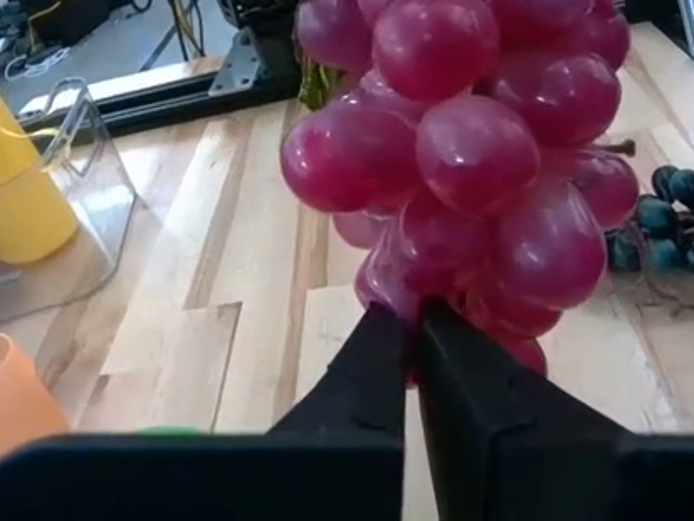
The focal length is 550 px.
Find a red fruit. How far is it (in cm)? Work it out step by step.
Position in the image: (560, 86)
Edges: (517, 50), (602, 132)
Size in pixels = sqrt((602 - 517)^2 + (132 - 50)^2) = 118 px
Physical size ≈ 2.2 cm
Distance = focal length * physical size / size in pixels = 550 * 2.2 / 118 = 10.3 cm
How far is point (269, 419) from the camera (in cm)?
28.4
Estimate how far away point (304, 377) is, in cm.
29.9
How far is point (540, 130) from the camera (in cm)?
10.2
